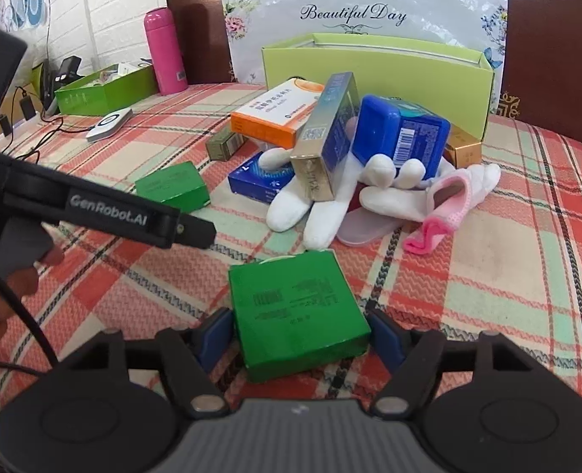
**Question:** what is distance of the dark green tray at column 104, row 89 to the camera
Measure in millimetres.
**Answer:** 483 millimetres.

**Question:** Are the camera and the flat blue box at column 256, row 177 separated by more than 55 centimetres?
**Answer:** No.

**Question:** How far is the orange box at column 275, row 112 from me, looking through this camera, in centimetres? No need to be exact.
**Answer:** 27 centimetres.

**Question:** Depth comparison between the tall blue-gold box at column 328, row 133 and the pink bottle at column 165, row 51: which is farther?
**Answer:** The pink bottle.

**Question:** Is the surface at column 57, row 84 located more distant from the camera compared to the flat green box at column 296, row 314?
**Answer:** Yes.

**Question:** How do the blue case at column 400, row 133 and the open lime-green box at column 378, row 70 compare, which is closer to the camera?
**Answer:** The blue case.

